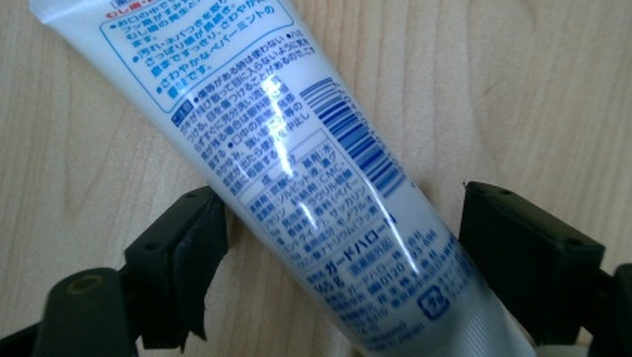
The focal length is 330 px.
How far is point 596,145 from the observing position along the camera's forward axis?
0.116 meters

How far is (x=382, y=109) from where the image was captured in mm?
106

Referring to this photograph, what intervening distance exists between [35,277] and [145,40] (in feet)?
0.258

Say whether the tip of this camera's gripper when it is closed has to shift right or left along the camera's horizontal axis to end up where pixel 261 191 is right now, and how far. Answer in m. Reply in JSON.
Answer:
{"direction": "left", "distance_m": 0.022}

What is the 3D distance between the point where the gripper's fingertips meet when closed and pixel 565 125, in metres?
0.084

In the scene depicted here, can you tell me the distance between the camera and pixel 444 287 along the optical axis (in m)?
0.074

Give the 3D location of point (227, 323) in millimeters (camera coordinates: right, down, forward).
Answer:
(-29, 47, 105)

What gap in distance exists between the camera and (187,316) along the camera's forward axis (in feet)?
0.209

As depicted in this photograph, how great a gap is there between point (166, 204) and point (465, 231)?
88 millimetres

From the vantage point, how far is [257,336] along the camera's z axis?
10.6cm

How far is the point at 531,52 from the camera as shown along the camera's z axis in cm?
11.0

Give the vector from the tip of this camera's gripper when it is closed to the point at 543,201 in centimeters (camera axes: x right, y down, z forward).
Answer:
(7.2, 0.2, 0.2)

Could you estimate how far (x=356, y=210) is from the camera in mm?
80

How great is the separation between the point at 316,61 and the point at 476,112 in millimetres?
63

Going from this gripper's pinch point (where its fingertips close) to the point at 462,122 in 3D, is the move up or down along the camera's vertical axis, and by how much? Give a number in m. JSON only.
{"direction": "up", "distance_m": 0.025}

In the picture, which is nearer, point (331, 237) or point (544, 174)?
point (331, 237)

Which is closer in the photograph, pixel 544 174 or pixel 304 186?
pixel 304 186

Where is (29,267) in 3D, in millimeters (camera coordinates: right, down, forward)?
(-86, 27, 97)

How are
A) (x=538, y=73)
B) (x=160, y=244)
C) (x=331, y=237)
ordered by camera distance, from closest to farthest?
1. (x=160, y=244)
2. (x=331, y=237)
3. (x=538, y=73)

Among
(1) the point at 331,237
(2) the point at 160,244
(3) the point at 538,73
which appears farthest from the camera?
(3) the point at 538,73

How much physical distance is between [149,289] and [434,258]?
60 mm

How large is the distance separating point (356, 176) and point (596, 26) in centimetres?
10.7

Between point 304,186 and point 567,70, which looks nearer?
point 304,186

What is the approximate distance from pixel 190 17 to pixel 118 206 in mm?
59

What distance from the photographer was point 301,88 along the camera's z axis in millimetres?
82

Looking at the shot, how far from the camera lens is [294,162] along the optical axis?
7.9 cm

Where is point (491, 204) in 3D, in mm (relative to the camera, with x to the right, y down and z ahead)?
(42, 6, 76)
